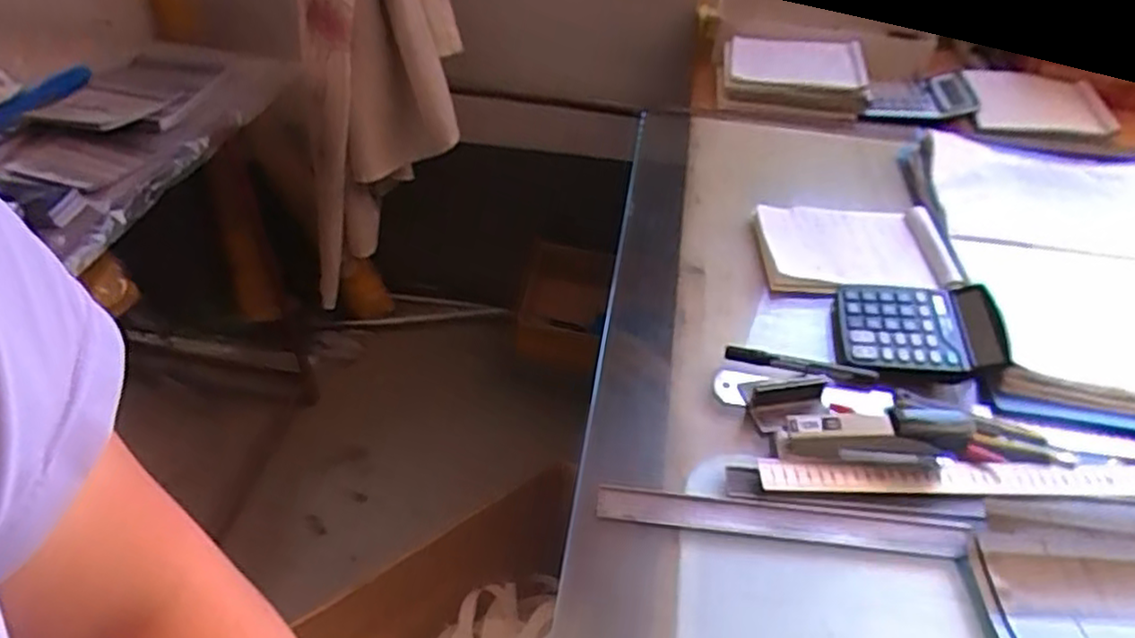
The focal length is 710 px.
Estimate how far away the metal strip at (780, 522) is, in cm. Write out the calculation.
Edge pixels: (597, 501), (968, 546)
True size ≈ 29.5 cm
Size in pixels = √((968 − 597)² + (546 − 501)²) = 374 px
Depth = focal length × true size / size in pixels = 710 × 29.5 / 374 = 56.0 cm
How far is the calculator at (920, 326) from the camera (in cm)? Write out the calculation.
Edge pixels: (832, 331), (1006, 331)
True size ≈ 18.0 cm
Size in pixels = 1006 − 832 = 174 px
Depth = focal length × true size / size in pixels = 710 × 18.0 / 174 = 73.4 cm
